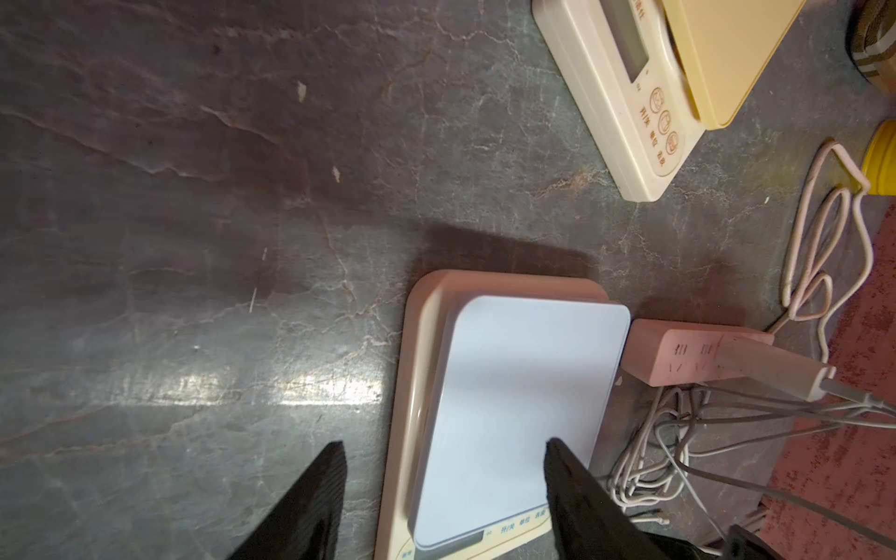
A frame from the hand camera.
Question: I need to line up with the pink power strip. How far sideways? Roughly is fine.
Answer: Right: 170 mm.

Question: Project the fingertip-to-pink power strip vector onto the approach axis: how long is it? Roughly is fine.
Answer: 126 mm.

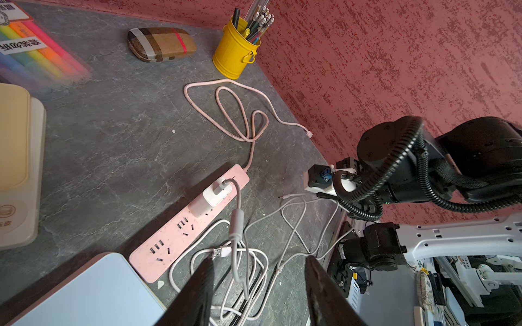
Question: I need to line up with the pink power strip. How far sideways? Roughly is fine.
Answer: Left: 135 mm.

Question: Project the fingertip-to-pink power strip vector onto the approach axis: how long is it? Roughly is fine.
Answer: 95 mm.

